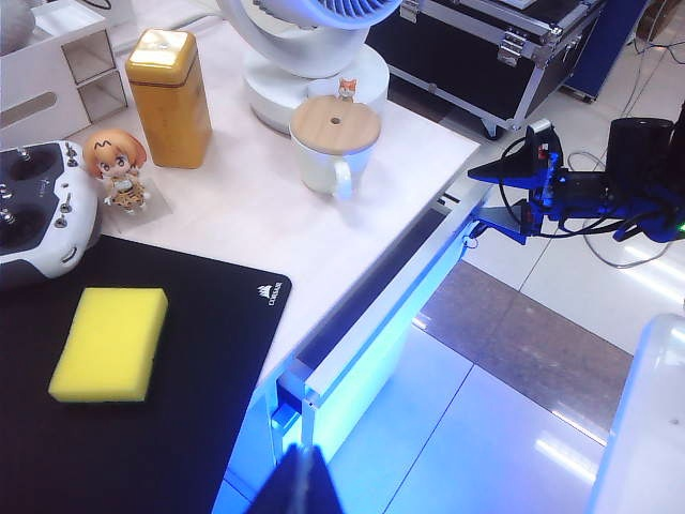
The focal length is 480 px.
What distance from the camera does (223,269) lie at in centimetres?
51.0

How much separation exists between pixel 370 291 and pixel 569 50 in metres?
1.648

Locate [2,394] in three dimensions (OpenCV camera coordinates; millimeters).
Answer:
(-293, 115, 408)

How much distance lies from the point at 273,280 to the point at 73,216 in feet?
0.650

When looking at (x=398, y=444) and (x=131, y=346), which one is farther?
(x=398, y=444)

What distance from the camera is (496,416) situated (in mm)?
1215

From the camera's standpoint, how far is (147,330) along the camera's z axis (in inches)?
16.64

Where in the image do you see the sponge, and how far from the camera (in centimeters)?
(110, 343), 41.1 centimeters

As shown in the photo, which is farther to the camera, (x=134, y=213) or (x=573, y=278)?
(x=573, y=278)

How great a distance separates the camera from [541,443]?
118.0 cm

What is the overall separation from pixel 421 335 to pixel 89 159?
101.6cm

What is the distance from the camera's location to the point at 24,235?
1.475 ft

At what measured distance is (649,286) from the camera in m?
1.527

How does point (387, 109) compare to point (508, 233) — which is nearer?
point (508, 233)

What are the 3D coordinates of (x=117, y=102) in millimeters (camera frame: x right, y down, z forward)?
(-316, -211, 659)

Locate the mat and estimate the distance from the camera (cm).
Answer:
[162,429], 40.3 cm

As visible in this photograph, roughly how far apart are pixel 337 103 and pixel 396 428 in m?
0.852

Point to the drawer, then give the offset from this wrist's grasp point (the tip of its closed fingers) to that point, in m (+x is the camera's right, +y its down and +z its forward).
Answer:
(369, 343), offset (0.028, 0.049, 0.404)

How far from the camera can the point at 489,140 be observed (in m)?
1.938

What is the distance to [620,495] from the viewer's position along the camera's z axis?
0.405 meters
